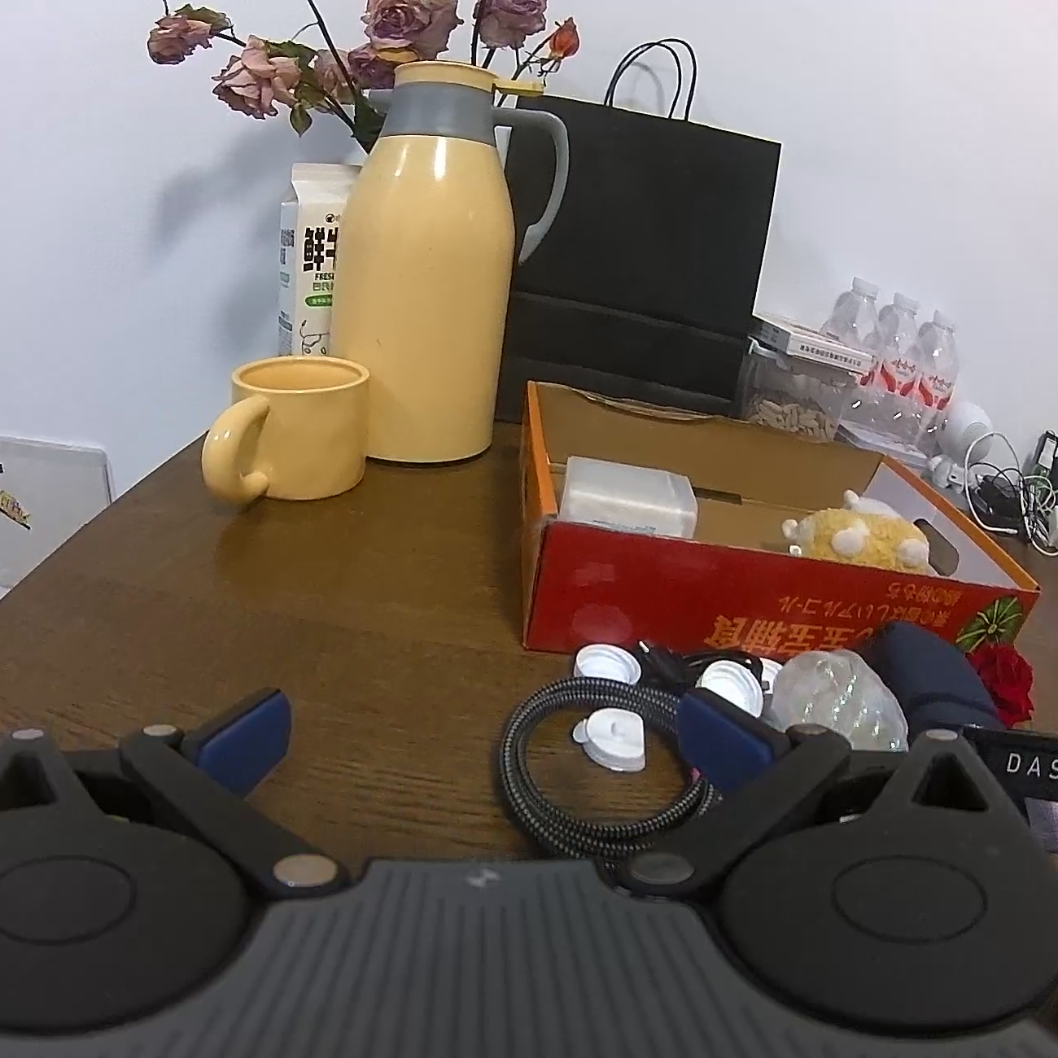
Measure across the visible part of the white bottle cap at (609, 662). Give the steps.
True size ≈ 3.0 cm
Endpoints: (576, 657), (641, 667)
Size in pixels = √((641 - 576)² + (667 - 657)²) = 66 px
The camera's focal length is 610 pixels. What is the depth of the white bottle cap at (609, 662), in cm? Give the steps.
Depth = focal length × true size / size in pixels = 610 × 3.0 / 66 = 27.7 cm
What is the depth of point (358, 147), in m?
0.567
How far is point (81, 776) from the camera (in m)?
0.076
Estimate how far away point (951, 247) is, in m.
0.515
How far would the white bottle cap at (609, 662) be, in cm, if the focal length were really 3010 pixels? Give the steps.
Depth = focal length × true size / size in pixels = 3010 × 3.0 / 66 = 136.8 cm
